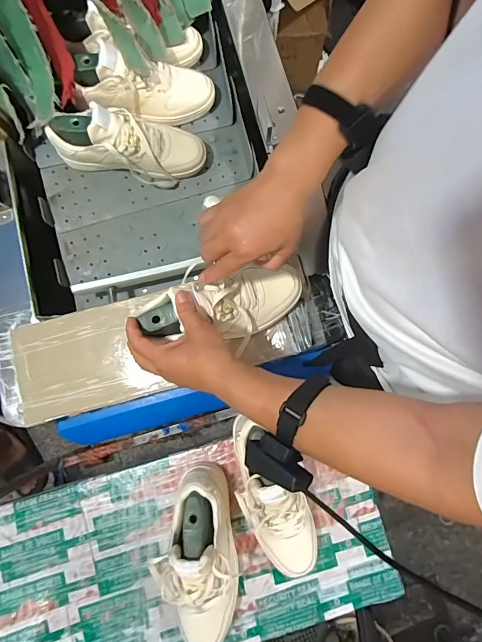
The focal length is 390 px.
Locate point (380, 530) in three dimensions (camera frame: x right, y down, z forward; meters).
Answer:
(0.240, 0.356, 0.682)

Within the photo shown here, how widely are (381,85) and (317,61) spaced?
127.5 centimetres

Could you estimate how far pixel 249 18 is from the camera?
26.97 inches

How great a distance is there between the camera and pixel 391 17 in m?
0.329

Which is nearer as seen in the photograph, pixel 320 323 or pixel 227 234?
pixel 227 234

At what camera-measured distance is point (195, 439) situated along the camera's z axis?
1.360 meters

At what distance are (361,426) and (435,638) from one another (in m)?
1.379

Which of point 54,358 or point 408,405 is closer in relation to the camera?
point 408,405

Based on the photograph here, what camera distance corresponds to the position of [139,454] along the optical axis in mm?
1389

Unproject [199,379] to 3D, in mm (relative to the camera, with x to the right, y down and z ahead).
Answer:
(-47, 66, 459)

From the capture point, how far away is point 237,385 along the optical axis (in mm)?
429

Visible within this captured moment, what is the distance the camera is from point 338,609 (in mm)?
676

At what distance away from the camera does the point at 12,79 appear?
0.610 m

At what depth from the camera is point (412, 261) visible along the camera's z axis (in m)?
0.328

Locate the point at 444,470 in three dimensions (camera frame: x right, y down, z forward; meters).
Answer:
(0.155, 0.112, 0.296)

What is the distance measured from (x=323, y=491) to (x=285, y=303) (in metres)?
0.342

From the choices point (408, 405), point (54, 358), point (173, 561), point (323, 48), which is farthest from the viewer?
point (323, 48)

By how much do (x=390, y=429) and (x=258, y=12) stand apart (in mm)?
773

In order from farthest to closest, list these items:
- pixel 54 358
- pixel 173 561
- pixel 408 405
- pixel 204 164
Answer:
pixel 204 164, pixel 54 358, pixel 173 561, pixel 408 405

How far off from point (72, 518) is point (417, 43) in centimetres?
81.4

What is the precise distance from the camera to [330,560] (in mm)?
679

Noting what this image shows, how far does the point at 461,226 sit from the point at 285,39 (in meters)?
1.309
